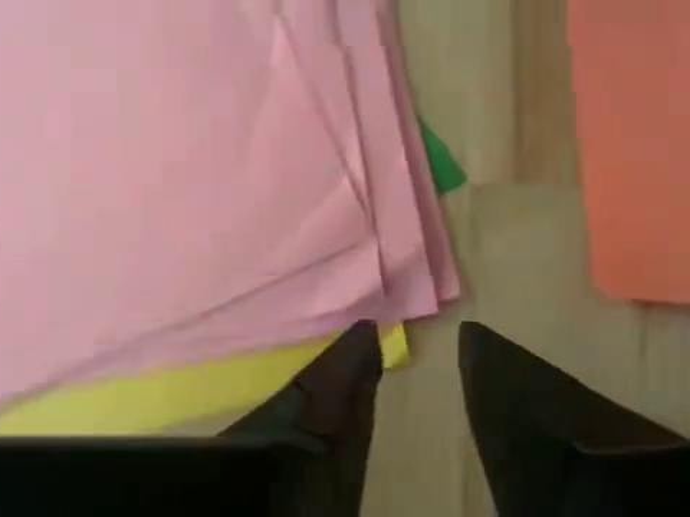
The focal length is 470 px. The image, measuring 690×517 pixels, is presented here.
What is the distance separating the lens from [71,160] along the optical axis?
7.79 inches

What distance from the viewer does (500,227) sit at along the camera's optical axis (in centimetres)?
14.3

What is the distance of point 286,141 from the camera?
0.174 metres

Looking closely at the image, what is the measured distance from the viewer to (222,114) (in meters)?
0.187

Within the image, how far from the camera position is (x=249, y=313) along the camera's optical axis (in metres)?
0.152

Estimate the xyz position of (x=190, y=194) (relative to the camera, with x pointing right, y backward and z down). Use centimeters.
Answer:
(-5.7, -17.7, -2.4)

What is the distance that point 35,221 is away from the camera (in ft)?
0.626

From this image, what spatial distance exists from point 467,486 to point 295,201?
0.104 metres

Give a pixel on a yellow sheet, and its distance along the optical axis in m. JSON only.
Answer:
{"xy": [183, 395], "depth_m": 0.149}

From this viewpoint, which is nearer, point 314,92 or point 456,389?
point 456,389

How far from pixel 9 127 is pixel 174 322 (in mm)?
133

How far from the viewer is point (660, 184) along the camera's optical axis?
13.5 cm

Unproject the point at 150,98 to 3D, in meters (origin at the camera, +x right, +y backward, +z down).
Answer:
(-0.081, -0.199, -0.067)

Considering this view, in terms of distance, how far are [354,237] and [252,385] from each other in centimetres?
5.6

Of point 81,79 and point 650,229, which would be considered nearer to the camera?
point 650,229

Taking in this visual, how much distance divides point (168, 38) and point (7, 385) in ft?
0.500

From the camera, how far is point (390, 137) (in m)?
0.164

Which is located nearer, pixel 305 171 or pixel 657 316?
pixel 657 316
